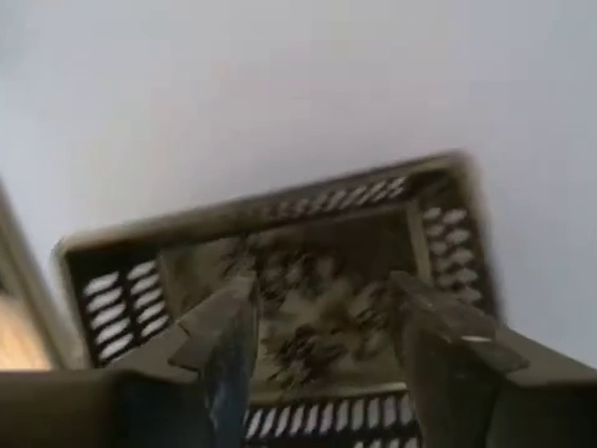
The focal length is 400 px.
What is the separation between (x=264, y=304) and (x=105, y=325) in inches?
2.76

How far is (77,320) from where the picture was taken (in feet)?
0.495

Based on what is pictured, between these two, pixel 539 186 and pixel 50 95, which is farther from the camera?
pixel 50 95

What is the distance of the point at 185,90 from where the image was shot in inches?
7.52

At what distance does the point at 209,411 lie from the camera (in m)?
0.061

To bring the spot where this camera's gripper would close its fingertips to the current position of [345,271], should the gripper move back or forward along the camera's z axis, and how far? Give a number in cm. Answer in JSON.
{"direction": "forward", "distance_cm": 7.5}

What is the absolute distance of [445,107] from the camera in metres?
0.170

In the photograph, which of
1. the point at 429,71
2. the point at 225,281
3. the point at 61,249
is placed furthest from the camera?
the point at 225,281

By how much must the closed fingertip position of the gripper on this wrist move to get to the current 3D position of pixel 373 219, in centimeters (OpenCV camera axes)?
(2.6, -2.0, 7.0)

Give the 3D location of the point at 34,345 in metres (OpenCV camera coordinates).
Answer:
(-0.156, 0.071, 0.232)

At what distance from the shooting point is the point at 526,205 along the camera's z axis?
16.8 centimetres

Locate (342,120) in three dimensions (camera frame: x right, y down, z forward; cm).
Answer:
(1.9, -4.6, 17.8)

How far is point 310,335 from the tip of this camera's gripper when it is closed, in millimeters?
89

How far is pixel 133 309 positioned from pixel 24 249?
0.093m

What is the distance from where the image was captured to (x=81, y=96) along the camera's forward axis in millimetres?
203

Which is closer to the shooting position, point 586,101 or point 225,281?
point 586,101

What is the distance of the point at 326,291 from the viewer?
18.8cm

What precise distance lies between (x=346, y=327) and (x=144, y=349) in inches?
5.30

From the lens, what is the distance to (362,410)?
0.177 metres

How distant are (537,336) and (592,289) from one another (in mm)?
29

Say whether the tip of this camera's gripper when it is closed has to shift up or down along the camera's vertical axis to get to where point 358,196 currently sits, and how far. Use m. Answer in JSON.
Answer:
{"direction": "up", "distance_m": 0.028}

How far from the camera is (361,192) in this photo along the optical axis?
142 millimetres

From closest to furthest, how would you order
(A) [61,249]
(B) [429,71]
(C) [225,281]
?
(A) [61,249], (B) [429,71], (C) [225,281]

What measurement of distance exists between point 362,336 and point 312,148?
0.089 m

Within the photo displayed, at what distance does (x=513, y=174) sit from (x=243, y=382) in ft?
0.462

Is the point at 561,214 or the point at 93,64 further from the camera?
the point at 93,64

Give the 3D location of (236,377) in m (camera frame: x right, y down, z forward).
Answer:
(-0.012, 0.029, 0.077)
